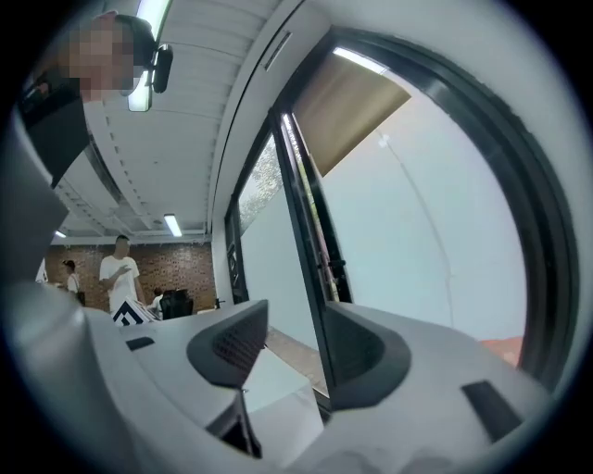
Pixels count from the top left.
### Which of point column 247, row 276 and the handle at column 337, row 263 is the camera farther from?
Point column 247, row 276

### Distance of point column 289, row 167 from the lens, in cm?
Approx. 82.0 cm

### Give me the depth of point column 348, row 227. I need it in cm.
Approx. 61.0 cm

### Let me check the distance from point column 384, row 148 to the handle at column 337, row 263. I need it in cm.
Approx. 52.7 cm

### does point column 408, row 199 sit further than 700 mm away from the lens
No

